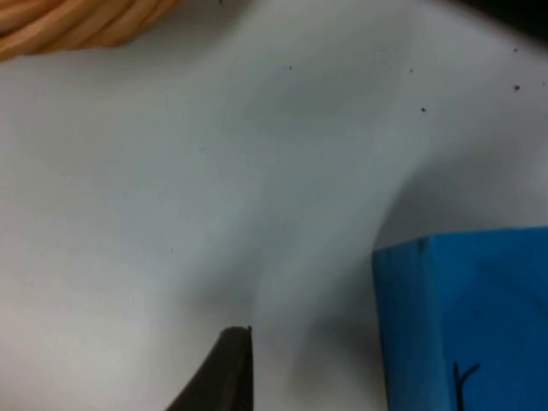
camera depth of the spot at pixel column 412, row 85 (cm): 15.9
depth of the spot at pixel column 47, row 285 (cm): 14.4
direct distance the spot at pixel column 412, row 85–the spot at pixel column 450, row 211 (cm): 3.9
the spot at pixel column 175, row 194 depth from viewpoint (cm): 15.0
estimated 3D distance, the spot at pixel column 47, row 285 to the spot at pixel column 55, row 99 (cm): 5.2
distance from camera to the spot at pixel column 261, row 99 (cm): 15.6
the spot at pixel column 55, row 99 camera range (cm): 15.3
